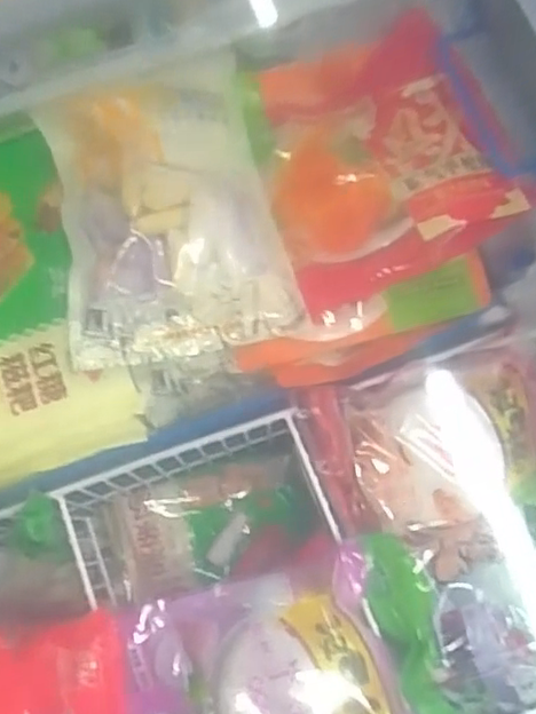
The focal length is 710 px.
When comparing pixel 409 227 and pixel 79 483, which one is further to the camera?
pixel 79 483

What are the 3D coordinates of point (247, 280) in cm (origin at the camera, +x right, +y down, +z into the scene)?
(-1.5, -5.7, 53.4)

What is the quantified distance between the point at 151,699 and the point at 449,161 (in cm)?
45.4

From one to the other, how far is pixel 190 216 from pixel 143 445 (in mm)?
186

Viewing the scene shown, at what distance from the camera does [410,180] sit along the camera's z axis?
51.9 centimetres

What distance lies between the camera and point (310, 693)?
50.3 cm

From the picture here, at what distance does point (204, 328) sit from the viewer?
529 mm

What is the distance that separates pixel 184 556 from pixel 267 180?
335mm

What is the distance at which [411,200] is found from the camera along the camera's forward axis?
20.21 inches

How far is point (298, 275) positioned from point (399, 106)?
162mm

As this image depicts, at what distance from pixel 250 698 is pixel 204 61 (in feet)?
1.63

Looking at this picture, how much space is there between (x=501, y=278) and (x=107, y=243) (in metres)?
0.31

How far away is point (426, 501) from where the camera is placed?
576 millimetres

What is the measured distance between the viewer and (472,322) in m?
0.59

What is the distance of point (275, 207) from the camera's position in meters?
0.56

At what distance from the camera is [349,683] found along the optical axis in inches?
19.84

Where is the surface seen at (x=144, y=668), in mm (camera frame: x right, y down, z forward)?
(-91, 230, 523)

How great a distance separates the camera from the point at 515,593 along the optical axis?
55.7cm

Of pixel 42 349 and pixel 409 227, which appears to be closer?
pixel 409 227

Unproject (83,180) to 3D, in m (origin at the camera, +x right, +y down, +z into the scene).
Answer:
(-0.142, -0.136, 0.542)

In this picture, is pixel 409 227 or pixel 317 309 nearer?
pixel 409 227
